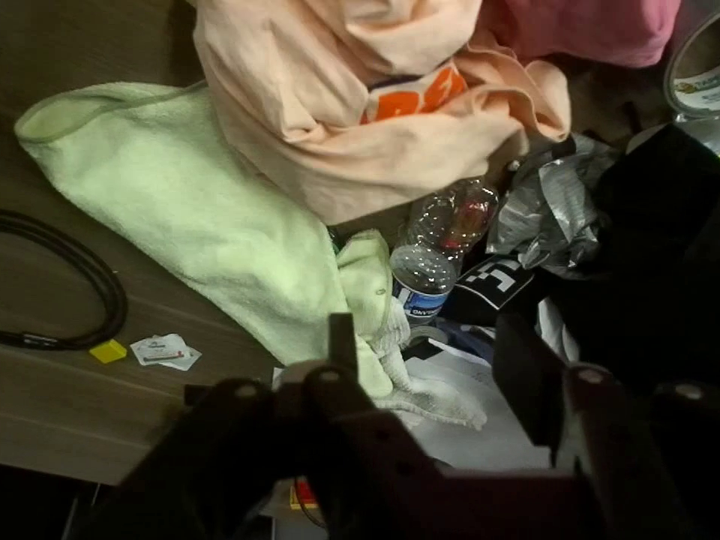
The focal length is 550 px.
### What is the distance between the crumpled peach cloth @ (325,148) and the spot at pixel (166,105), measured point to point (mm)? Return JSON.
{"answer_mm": 148}

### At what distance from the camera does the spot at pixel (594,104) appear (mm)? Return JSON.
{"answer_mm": 451}

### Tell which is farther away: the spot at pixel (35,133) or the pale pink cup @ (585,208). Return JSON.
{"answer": null}

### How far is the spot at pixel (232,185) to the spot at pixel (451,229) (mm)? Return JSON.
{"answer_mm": 199}

